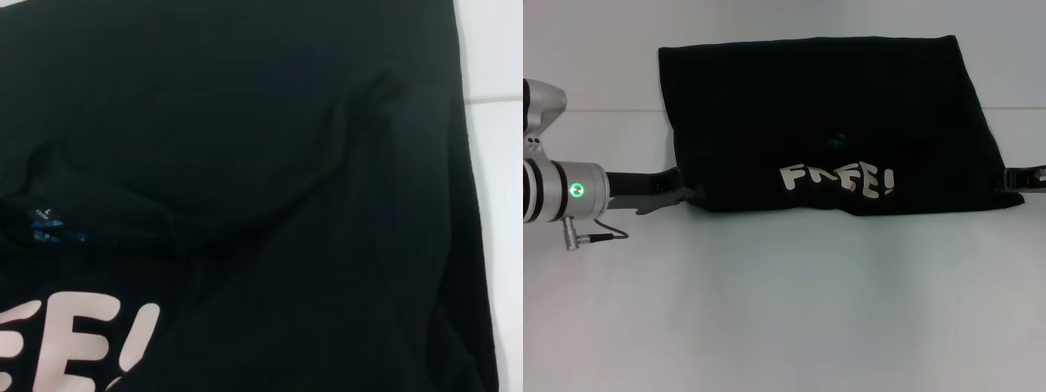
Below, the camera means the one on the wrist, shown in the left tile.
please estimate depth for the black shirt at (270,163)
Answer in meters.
It's 0.294 m away.

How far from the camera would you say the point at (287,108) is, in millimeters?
319 mm, roughly.

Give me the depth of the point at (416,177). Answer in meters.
Around 0.261 m.

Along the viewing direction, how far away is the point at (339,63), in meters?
The point at (339,63) sits about 0.332 m away.

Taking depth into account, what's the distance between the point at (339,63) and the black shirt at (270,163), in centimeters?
The distance is about 9.1 cm.

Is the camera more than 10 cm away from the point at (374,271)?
Yes

